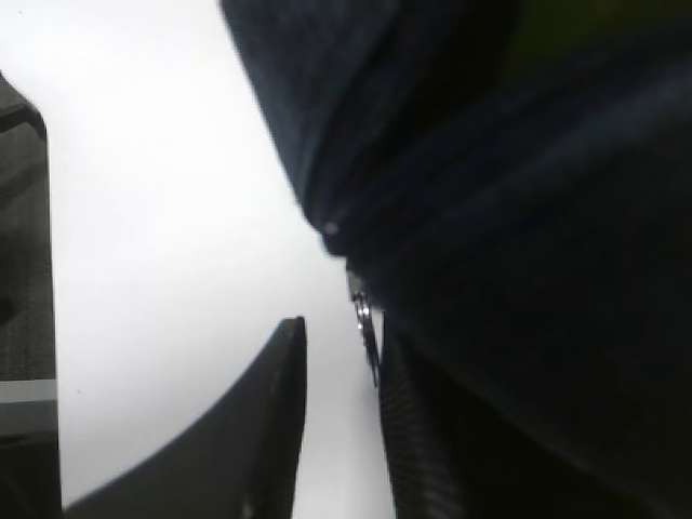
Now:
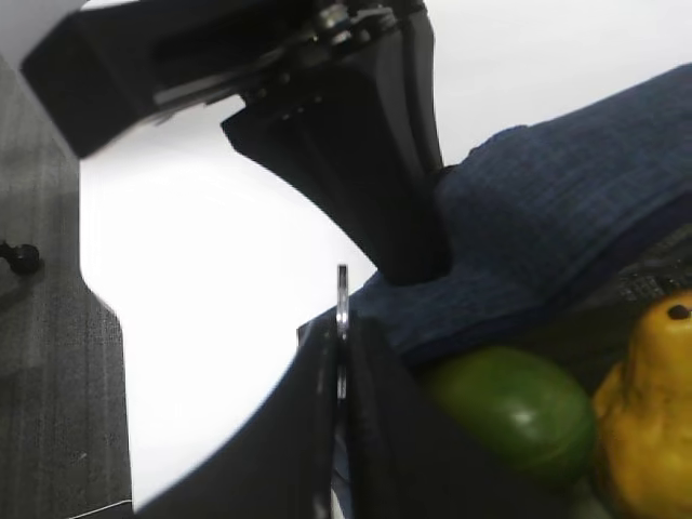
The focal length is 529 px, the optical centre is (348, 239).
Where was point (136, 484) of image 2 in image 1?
[59, 328]
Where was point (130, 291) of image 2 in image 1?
[57, 81]
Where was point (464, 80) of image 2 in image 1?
out of view
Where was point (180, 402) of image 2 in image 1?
[120, 221]
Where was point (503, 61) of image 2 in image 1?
out of view
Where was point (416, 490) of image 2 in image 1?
on the gripper
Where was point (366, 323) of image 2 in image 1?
on the gripper
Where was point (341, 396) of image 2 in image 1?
on the gripper
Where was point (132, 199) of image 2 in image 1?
out of view
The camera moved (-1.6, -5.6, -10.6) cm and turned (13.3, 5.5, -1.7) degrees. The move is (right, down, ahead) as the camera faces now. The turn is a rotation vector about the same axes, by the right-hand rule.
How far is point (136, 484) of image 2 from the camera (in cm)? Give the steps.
Match in image 1: (59, 328)
Lens distortion: small
With the camera's turn undone = (59, 328) rotated by (-13.3, -5.5, 1.7) degrees = (-40, 461)
Parallax in x = -40 - 136 = -176 px
Pixels from centre = -40 - 348 = -388 px
Depth = (focal length * move right - pixels from centre * move ahead) / parallax = (529 * (-1.6) - (-388) * (-10.6)) / (-176) = (-846.4 - 4112.8) / (-176) = -4959.2 / (-176) = 28.2 cm
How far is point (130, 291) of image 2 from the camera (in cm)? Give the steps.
Match in image 1: (57, 81)
Lens distortion: small
With the camera's turn undone = (57, 81) rotated by (-13.3, -5.5, 1.7) degrees = (5, 194)
Parallax in x = 5 - 130 = -125 px
Pixels from centre = 5 - 348 = -343 px
Depth = (focal length * move right - pixels from centre * move ahead) / parallax = (529 * (-1.6) - (-343) * (-10.6)) / (-125) = (-846.4 - 3635.8) / (-125) = -4482.2 / (-125) = 35.9 cm
